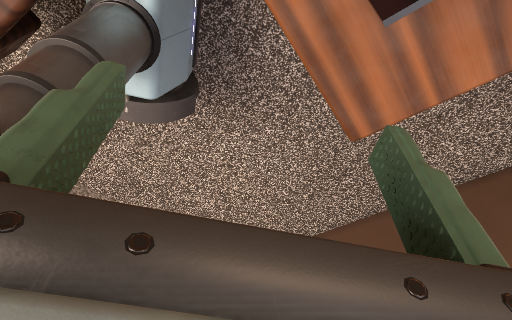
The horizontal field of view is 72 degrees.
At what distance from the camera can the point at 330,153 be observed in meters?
1.497

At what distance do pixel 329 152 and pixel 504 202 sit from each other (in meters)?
0.693

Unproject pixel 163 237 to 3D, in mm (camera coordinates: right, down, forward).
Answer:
(-16, 13, 61)

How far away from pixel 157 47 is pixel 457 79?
2.251 ft

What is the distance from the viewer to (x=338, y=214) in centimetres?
171.6

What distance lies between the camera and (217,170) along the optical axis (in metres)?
1.610

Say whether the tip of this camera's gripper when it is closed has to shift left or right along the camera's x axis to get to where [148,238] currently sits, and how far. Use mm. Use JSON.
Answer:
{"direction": "left", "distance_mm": 19}

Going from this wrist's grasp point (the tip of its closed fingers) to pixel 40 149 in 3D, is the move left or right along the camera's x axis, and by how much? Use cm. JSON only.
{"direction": "left", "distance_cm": 5.5}

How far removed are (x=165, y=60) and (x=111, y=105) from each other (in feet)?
2.904

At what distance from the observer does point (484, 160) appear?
1.452m

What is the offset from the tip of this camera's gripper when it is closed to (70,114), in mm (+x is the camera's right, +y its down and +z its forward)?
(-55, 6, -48)

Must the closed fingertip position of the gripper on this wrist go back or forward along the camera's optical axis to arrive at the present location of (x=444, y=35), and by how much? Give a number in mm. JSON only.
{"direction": "forward", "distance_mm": 269}

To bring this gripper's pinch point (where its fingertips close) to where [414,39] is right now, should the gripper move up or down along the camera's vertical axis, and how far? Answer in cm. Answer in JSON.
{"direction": "up", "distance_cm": 12.7}

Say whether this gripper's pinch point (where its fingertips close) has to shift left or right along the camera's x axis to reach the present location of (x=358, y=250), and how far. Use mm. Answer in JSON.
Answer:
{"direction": "right", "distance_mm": 20}

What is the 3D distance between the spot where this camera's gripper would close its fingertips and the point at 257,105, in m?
1.250

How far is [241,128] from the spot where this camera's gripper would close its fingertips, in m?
1.313

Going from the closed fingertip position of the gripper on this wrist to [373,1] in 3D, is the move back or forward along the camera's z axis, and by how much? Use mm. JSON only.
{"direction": "forward", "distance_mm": 187}

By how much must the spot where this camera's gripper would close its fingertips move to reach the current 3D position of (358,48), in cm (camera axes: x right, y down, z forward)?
(12.7, -12.0, 28.7)

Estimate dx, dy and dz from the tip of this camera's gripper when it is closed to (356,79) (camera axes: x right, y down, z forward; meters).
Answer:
(0.132, -0.087, 0.312)

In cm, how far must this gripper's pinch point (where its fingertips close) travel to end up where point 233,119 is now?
129.5
